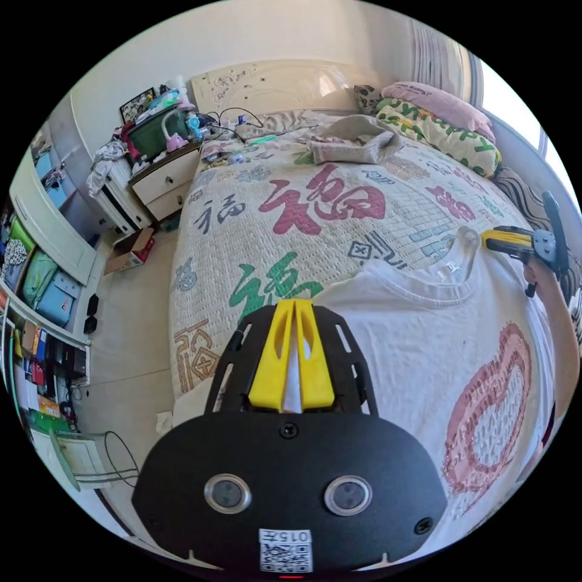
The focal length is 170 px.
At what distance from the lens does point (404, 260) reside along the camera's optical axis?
18.2 cm

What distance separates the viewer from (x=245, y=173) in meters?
0.356

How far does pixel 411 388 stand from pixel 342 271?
0.467 feet

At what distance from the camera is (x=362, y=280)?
0.157 meters

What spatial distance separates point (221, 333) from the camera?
175 mm

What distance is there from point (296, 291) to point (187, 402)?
178mm

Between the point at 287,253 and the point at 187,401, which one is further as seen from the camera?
the point at 287,253

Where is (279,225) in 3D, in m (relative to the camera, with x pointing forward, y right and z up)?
(0.246, -0.023, 0.109)

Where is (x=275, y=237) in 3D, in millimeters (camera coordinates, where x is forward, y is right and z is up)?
(233, -26, 83)

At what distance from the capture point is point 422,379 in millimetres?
124

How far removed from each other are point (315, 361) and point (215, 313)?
15.4cm

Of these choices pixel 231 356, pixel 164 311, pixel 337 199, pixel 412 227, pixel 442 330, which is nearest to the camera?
pixel 231 356

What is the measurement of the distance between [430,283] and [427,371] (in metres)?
0.102

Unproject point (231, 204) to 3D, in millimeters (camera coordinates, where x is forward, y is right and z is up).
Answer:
(295, -124, 181)

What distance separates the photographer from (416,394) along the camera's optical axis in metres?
0.118

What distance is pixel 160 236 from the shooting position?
1019 mm

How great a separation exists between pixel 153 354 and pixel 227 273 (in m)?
0.789

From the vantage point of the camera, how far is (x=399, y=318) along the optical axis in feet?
0.504

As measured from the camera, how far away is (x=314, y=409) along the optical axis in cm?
6.0

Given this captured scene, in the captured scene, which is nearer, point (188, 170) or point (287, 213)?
point (287, 213)

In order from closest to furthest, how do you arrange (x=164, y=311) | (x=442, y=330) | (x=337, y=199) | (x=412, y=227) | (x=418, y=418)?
(x=418, y=418), (x=442, y=330), (x=412, y=227), (x=337, y=199), (x=164, y=311)

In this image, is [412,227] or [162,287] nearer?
[412,227]

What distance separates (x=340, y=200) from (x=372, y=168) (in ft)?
0.610
